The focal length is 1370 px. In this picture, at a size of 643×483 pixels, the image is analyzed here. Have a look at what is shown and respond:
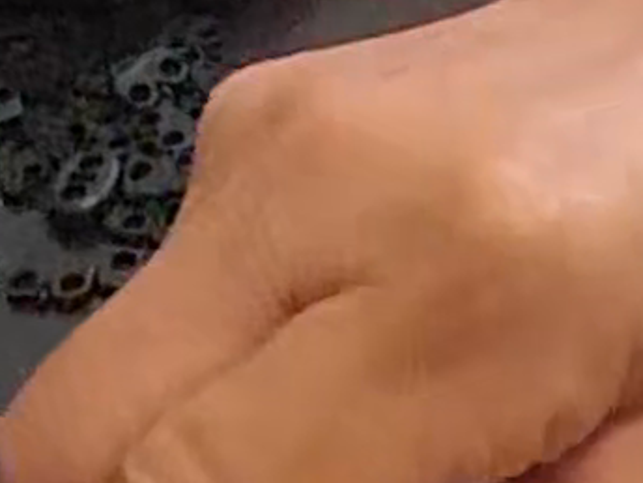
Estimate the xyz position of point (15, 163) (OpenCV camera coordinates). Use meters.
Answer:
(-0.070, -0.018, 0.311)

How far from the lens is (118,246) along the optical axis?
0.947 feet

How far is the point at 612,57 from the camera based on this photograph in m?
0.166

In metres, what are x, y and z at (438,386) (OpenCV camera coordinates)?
(0.011, 0.014, 0.133)

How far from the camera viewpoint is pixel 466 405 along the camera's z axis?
0.133m

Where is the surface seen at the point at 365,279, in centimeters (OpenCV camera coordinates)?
(0.4, 0.4, 13.9)

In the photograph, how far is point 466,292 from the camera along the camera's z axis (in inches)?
5.17

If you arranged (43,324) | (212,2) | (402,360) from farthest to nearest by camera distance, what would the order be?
1. (212,2)
2. (43,324)
3. (402,360)

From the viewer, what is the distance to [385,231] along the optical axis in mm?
139

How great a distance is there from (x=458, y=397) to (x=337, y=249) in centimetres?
2.0

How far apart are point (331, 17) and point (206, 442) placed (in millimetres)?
237

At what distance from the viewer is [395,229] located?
5.45 inches

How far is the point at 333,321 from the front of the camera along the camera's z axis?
138mm

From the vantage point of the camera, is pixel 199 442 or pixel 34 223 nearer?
pixel 199 442

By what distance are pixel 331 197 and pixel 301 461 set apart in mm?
28

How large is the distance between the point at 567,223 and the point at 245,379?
3.6cm

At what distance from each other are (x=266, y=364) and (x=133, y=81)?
0.641 ft

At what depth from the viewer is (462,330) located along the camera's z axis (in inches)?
5.19

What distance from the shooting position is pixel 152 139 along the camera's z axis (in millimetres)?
310

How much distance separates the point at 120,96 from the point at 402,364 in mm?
202

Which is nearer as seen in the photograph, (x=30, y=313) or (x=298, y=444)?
(x=298, y=444)

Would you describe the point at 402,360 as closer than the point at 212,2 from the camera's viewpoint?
Yes

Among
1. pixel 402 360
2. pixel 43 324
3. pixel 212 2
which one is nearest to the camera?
pixel 402 360
